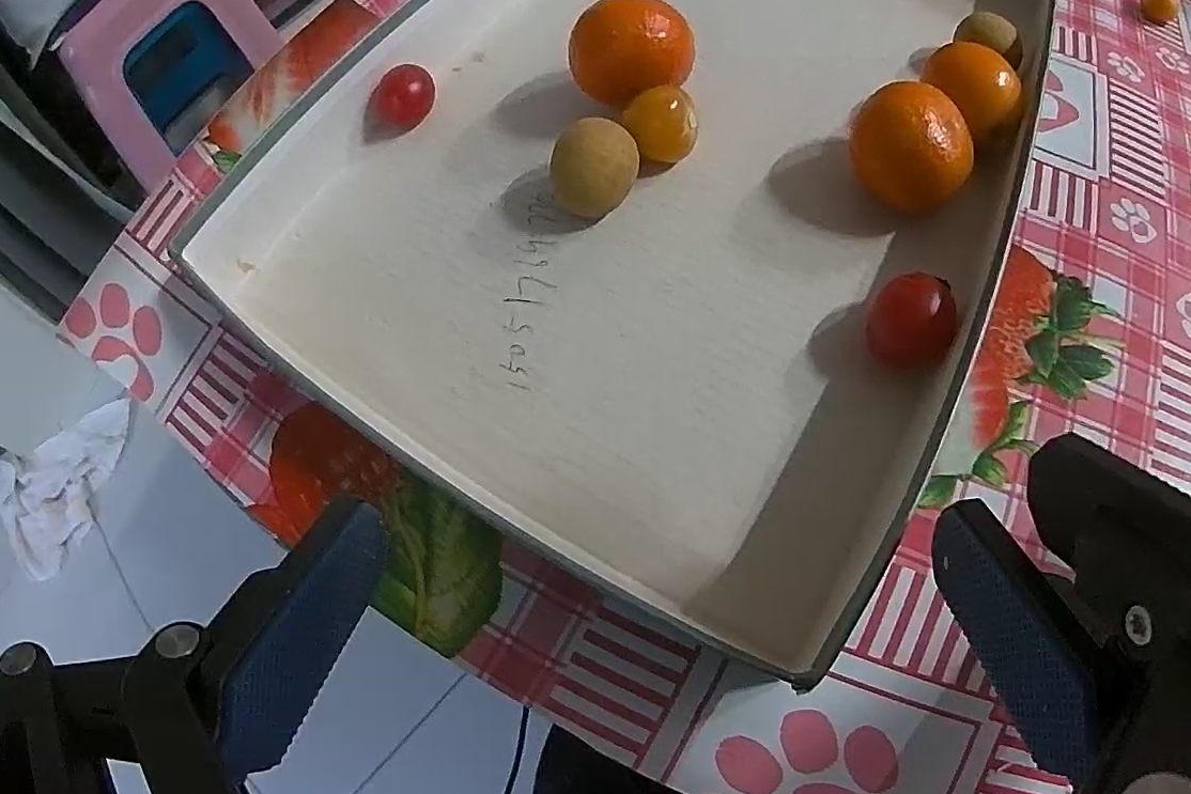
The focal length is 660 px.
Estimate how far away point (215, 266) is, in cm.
18.3
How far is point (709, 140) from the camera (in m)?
0.207
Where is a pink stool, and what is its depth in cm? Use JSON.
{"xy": [176, 36], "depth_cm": 75.3}
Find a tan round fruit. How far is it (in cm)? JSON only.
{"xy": [592, 167], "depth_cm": 17.8}
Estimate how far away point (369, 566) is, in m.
0.096
